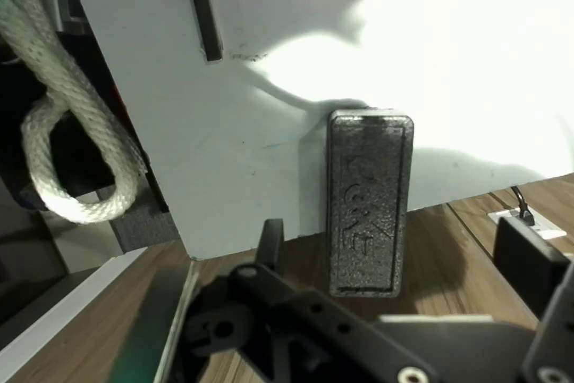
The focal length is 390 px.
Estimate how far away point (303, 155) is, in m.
0.270
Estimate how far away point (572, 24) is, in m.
0.230
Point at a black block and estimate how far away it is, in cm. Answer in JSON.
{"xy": [372, 202], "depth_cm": 24.2}
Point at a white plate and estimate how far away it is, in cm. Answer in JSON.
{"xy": [232, 171], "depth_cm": 27.7}
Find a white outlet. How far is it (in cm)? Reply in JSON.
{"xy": [548, 229], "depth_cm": 70.9}
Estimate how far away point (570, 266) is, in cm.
12.1
